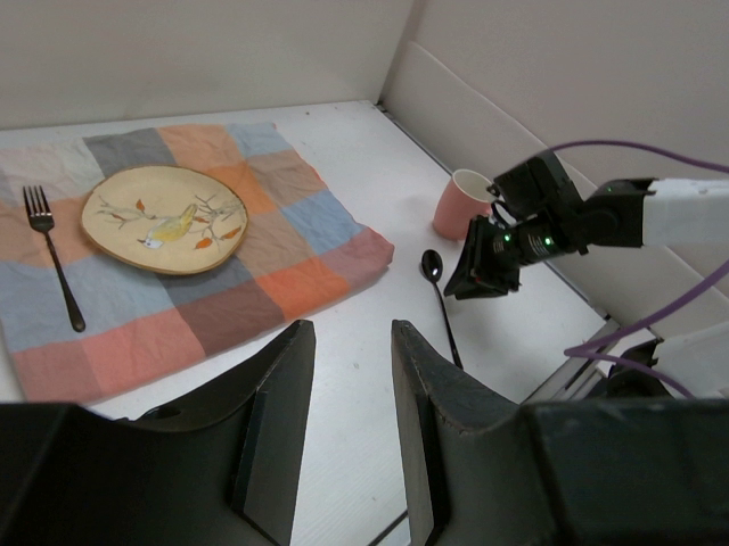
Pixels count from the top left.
**Say which is nearer to the lens: the spoon at (439, 298) or point (269, 82).**
spoon at (439, 298)

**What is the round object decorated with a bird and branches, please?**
A plate

**which is nearer, point (65, 32) or point (130, 386)**
point (130, 386)

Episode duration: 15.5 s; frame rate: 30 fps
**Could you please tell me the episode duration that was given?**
The episode duration given is 15.5 s.

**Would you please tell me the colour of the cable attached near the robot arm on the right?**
The cable is purple.

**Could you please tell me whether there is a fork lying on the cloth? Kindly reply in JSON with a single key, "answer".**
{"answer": "yes"}

**Could you estimate how far the pink cup at (463, 203) is from the camera (inches)? Leave out the unit.**
28.2

